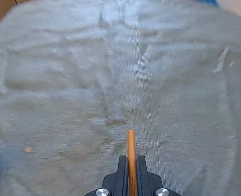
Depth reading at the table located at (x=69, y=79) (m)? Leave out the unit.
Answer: 0.206
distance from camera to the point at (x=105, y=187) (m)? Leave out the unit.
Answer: 0.077
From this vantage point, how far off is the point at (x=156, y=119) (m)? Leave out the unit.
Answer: 0.178
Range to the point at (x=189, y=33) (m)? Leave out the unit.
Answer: 0.271
